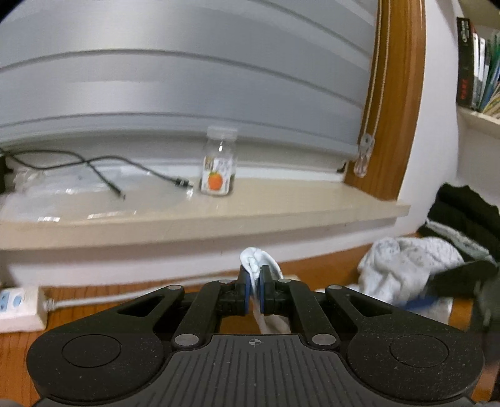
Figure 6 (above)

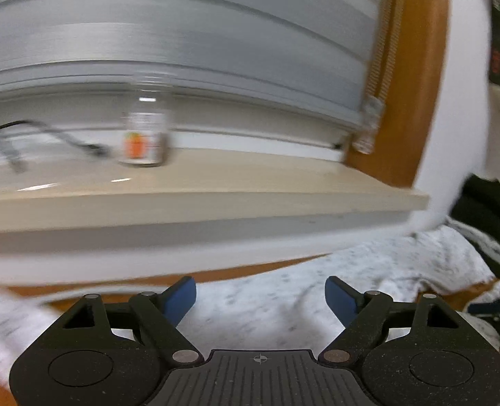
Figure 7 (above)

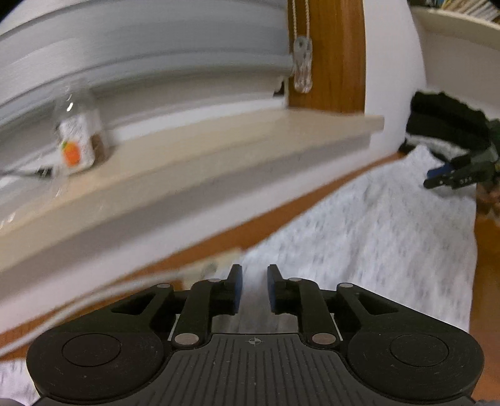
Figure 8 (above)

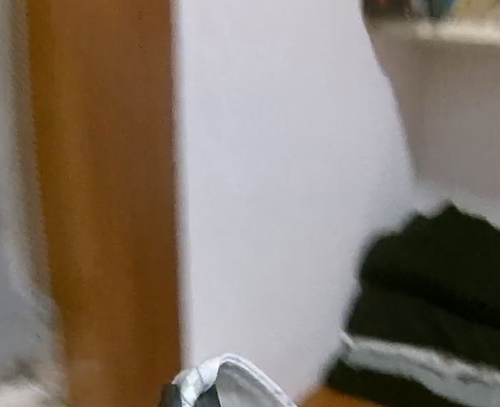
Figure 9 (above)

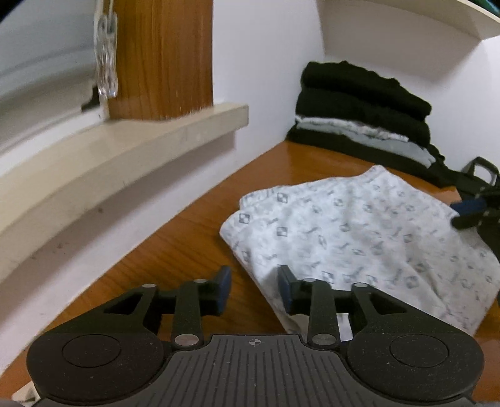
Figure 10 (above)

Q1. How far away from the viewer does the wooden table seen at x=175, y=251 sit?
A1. 9.1 inches

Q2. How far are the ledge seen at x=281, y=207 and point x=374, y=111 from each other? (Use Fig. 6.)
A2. 12.5 inches

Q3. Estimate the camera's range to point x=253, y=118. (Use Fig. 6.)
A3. 13.1 inches

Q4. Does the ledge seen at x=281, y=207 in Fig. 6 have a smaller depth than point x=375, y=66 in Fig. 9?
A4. yes

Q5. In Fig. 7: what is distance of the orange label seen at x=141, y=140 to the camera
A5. 8.2 inches

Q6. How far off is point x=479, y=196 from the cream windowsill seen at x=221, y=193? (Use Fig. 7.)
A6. 27.9 inches

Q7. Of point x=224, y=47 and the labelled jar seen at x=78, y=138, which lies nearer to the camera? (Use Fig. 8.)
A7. the labelled jar seen at x=78, y=138

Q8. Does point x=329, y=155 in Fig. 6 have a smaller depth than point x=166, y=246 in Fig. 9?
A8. no

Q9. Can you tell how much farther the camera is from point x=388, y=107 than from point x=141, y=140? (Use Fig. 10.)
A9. 10.5 inches

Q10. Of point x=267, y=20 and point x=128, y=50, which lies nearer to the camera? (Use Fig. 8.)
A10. point x=128, y=50

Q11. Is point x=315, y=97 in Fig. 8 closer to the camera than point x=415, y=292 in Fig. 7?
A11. no

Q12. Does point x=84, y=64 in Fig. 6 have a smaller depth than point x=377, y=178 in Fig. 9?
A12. yes

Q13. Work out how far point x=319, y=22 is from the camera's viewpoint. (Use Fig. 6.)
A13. 11.8 inches

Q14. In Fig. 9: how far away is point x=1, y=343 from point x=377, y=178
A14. 21.5 inches

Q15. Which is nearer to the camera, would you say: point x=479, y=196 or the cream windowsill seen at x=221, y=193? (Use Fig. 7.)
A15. the cream windowsill seen at x=221, y=193

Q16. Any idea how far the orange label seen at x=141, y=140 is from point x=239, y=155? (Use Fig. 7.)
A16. 5.5 inches

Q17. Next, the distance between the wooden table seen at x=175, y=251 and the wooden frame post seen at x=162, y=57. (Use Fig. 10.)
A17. 7.5 inches

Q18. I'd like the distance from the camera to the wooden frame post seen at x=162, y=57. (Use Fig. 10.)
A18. 6.7 inches

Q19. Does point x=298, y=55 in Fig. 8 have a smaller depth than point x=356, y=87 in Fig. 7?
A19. yes

